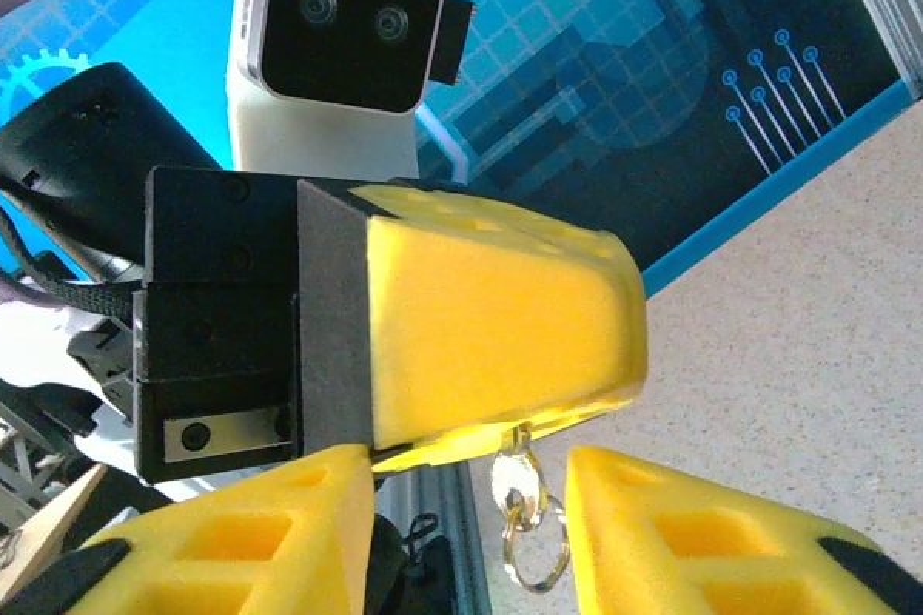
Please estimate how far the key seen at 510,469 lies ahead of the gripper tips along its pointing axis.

~0.6 cm

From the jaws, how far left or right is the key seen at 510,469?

0.7 cm right

